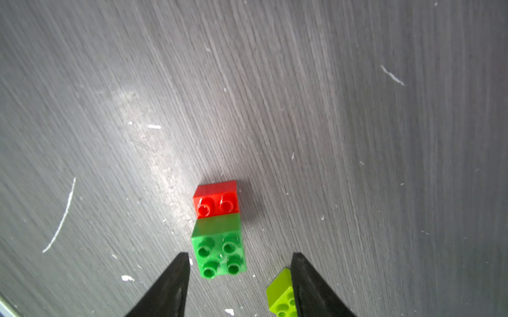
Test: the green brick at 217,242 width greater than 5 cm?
Nope.

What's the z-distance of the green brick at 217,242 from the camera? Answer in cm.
~11.2 cm.

